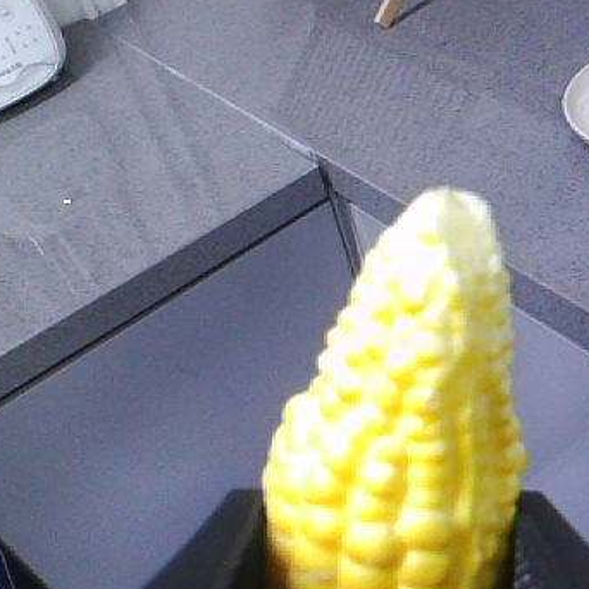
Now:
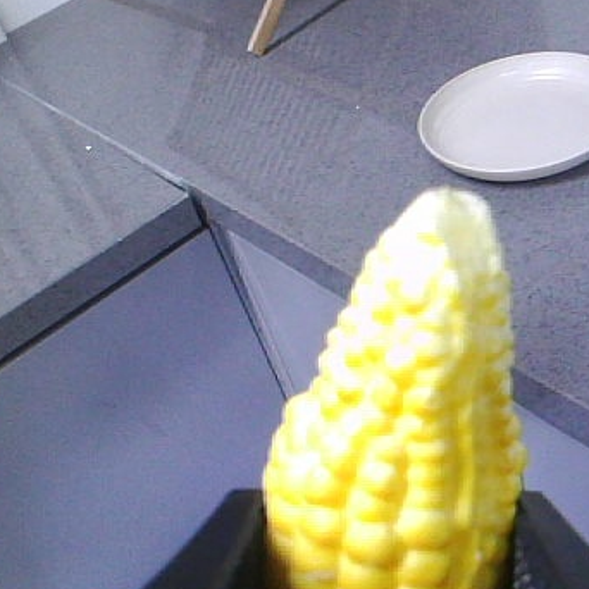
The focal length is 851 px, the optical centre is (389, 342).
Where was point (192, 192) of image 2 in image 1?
[320, 163]
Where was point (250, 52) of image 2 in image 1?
[377, 24]
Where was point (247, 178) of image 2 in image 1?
[378, 151]
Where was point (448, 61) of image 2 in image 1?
[587, 40]
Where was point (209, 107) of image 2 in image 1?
[335, 78]
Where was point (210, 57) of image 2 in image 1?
[333, 28]
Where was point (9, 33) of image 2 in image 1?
out of view
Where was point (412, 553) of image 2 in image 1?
moved
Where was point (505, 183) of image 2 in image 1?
out of view
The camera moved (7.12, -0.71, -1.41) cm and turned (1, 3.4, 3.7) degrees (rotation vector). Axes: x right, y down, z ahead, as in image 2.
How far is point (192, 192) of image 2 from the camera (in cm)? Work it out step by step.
Same point in image 1: (320, 163)
Lens distortion: small
With the camera's turn undone = (320, 163) rotated by (-1, -3.4, -3.7) degrees = (258, 184)
Parallax in x = 258 - 192 = 66 px
Pixels from centre = 258 - 389 = -131 px
Depth = (focal length × move right - pixels from centre × move ahead) / parallax = (851 × 7.12 - (-131) × (-1.41)) / 66 = (6059.12 - 184.71) / 66 = 5874.41 / 66 = 89.0 cm
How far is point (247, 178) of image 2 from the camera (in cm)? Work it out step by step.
Same point in image 1: (378, 151)
Lens distortion: small
With the camera's turn undone = (378, 151) rotated by (-1, -3.4, -3.7) degrees = (316, 169)
Parallax in x = 316 - 247 = 69 px
Pixels from centre = 316 - 389 = -73 px
Depth = (focal length × move right - pixels from centre × move ahead) / parallax = (851 × 7.12 - (-73) × (-1.41)) / 69 = (6059.12 - 102.93) / 69 = 5956.19 / 69 = 86.3 cm
